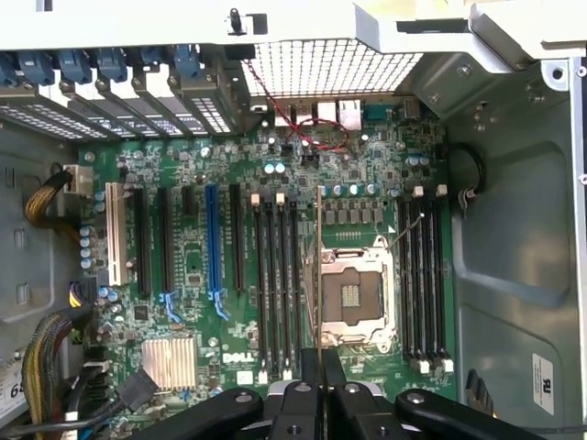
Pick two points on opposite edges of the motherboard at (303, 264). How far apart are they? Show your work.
Actual span ≈ 30.9 cm
Endpoints: (98, 288), (450, 247)
Apparent span = √((450 - 98)² + (288 - 247)²) = 354 px
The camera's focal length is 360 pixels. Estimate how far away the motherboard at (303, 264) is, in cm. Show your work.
Depth = focal length × actual span / apparent span = 360 × 30.9 / 354 = 31.4 cm
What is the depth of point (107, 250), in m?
0.314
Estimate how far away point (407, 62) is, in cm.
22.8
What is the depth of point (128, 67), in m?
0.204
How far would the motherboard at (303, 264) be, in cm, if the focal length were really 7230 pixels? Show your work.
Depth = focal length × actual span / apparent span = 7230 × 30.9 / 354 = 631.1 cm
